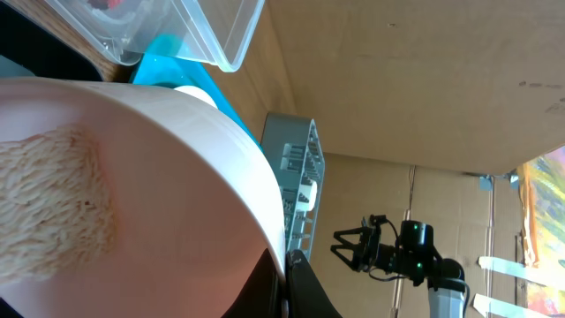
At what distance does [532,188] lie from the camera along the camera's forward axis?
1192 mm

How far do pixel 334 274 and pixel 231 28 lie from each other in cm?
116.2

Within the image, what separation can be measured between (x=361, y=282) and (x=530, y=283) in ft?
2.114

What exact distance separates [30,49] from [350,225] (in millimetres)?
1218

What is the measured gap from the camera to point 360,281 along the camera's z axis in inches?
46.84

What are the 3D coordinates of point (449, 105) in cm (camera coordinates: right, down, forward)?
(44.9, -14.6, 76.9)

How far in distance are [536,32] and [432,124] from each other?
0.396 m

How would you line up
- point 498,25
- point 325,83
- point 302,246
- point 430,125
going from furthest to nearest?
point 302,246, point 430,125, point 325,83, point 498,25

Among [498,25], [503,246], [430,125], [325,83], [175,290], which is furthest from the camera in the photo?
[503,246]

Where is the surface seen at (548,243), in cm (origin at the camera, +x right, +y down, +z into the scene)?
(106.2, 33.4, 113.7)

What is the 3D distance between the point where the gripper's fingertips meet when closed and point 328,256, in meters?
1.204

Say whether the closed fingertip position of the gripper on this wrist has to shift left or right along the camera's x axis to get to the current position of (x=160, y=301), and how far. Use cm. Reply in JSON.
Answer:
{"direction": "left", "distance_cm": 5.5}

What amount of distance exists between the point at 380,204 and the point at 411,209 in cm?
12.9

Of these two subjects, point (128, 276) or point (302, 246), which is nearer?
point (128, 276)

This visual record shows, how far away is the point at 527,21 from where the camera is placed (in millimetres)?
490

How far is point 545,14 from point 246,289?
65.9 centimetres

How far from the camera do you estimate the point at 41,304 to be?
12.2 cm

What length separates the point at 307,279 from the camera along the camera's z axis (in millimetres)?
70

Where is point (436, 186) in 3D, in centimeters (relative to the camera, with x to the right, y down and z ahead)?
(66.6, 11.8, 124.1)

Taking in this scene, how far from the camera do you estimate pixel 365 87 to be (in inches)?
30.14

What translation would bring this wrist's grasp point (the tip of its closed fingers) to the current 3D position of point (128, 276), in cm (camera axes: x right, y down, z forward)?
(-7.2, 2.1, 3.9)

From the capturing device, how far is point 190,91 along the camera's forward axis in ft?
1.027

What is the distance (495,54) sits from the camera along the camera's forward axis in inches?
22.48

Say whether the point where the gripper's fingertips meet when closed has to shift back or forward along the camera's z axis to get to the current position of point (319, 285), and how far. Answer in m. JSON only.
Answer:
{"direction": "back", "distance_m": 0.028}

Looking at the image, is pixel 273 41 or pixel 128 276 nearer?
pixel 128 276

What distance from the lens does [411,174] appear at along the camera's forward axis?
1.265m

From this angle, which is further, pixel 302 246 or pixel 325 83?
pixel 302 246
